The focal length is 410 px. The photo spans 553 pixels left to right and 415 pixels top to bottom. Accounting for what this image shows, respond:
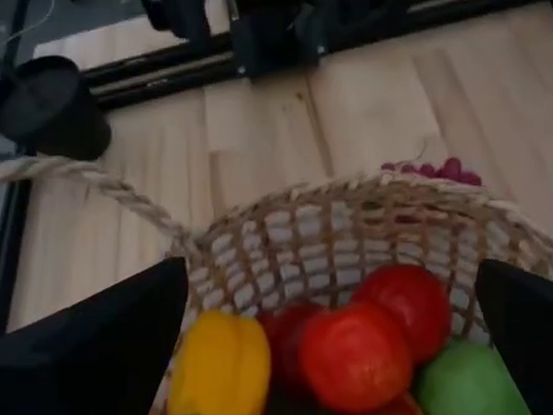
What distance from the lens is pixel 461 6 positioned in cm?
52.8

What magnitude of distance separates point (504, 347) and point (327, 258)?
0.247 metres

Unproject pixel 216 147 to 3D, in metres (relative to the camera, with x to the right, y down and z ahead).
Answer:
(-0.076, -0.076, 0.530)

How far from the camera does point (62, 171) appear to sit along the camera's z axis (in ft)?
0.661

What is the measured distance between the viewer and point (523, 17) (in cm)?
51.6

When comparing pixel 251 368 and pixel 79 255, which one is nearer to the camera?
pixel 251 368

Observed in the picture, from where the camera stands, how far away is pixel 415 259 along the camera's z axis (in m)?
0.324

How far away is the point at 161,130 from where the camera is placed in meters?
0.563

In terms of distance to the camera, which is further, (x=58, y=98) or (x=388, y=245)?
(x=58, y=98)

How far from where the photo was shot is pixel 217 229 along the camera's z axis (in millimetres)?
268

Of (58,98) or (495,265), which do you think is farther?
(58,98)

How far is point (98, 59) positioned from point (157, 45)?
0.098 m

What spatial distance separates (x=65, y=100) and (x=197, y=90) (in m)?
0.167

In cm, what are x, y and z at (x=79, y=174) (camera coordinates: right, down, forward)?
(-9.6, -1.6, 20.8)

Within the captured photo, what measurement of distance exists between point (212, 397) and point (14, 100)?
0.452m

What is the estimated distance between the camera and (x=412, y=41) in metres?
0.539

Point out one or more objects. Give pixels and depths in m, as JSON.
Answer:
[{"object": "round red tomato-like fruit", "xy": [353, 355], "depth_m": 0.253}, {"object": "green apple", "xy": [472, 390], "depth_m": 0.270}, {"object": "yellow lobed pepper", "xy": [221, 366], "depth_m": 0.273}]

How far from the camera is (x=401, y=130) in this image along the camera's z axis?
482mm
